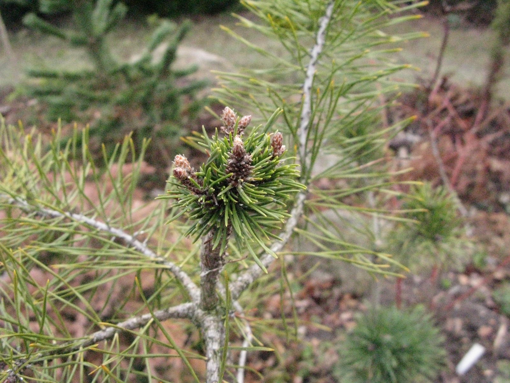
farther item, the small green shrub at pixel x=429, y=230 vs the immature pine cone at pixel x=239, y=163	small green shrub
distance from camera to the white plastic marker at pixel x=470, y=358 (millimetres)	698
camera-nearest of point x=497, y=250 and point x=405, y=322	point x=405, y=322
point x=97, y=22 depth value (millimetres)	889
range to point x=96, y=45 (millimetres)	902
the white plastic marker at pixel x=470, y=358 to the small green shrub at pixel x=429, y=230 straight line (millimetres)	322
